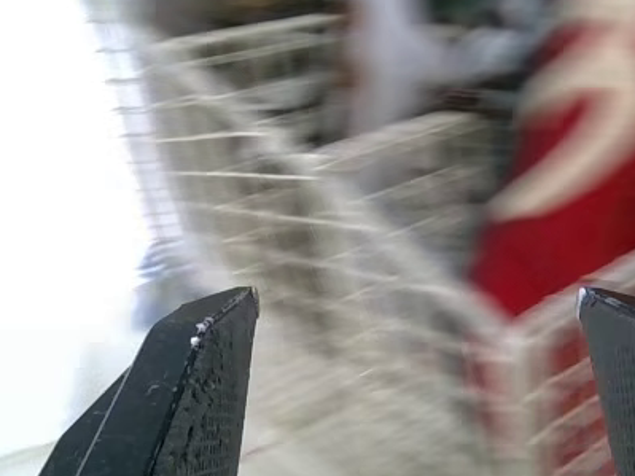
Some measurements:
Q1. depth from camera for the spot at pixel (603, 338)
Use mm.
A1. I'd estimate 91 millimetres.

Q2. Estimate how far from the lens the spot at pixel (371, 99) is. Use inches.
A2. Its depth is about 9.8 inches.

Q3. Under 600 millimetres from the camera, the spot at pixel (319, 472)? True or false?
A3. True

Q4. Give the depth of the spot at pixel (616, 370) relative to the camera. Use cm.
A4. About 8.6 centimetres.

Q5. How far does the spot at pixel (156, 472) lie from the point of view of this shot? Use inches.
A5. Its depth is about 2.4 inches.

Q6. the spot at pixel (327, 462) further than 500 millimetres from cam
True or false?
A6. False

